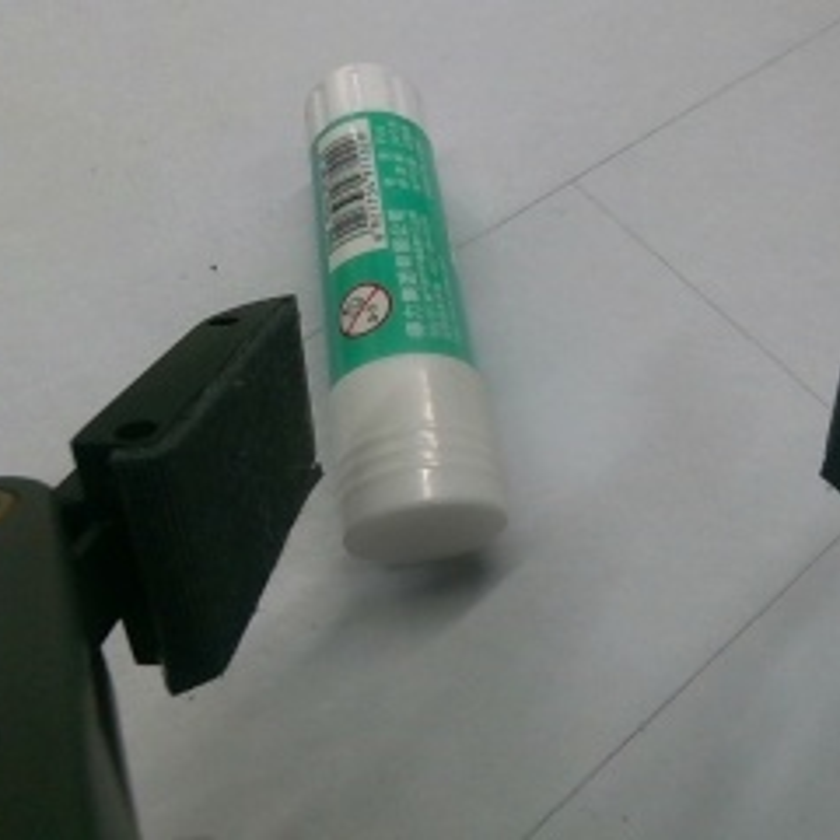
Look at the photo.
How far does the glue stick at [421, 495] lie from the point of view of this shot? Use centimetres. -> About 10.7 centimetres.
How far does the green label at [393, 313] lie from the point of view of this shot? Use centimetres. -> About 12.1 centimetres.
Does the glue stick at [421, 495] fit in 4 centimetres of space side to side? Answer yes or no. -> Yes.
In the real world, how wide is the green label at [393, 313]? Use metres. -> About 0.022 metres.
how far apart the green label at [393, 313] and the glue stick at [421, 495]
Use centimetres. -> About 3.1 centimetres.
